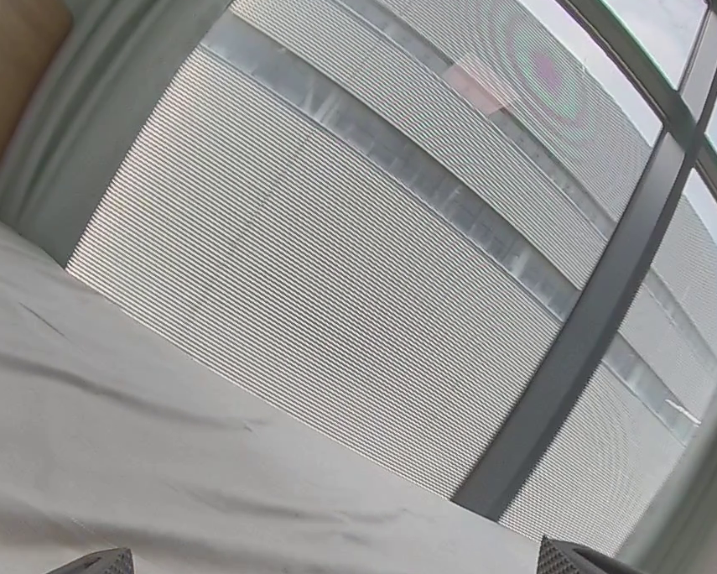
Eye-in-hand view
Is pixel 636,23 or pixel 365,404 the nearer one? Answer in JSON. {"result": "pixel 365,404"}
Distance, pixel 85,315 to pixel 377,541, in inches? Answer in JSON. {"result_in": 23.9}
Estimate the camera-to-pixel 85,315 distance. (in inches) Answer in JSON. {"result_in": 26.2}
